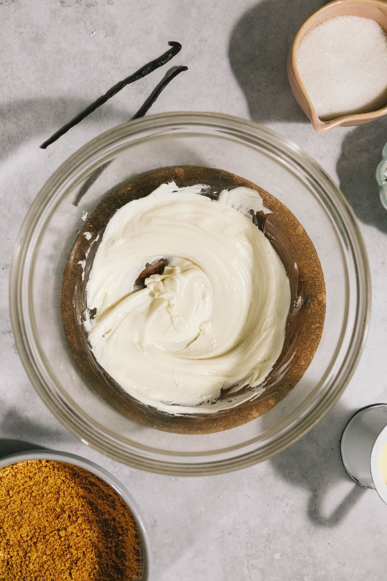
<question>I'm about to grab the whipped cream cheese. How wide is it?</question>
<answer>148 millimetres</answer>
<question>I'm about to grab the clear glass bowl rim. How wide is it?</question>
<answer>248 millimetres</answer>
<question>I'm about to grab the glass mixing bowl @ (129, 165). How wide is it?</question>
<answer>253 millimetres</answer>
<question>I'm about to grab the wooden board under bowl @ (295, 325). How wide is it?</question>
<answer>192 millimetres</answer>
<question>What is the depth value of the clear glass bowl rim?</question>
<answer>363 millimetres</answer>
